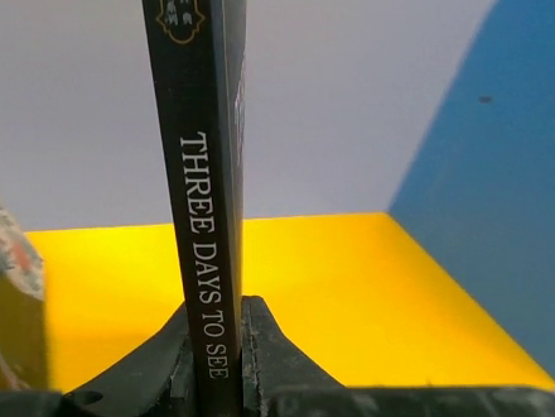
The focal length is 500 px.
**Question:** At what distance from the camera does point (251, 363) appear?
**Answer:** 8.9 centimetres.

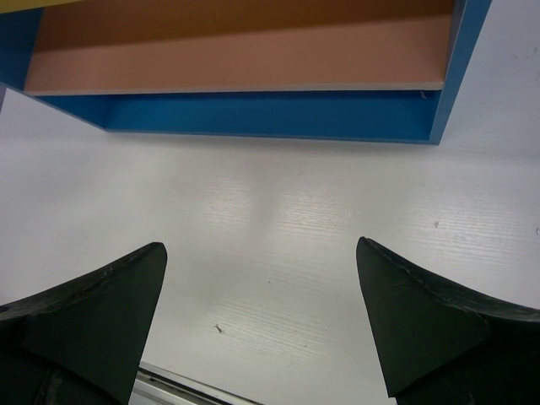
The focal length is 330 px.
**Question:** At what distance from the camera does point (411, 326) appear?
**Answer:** 9.1 centimetres.

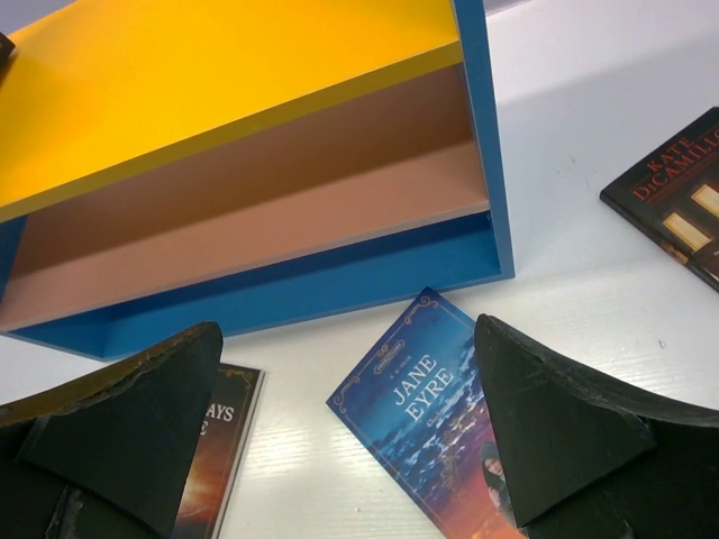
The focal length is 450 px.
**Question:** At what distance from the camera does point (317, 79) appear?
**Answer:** 21.3 centimetres.

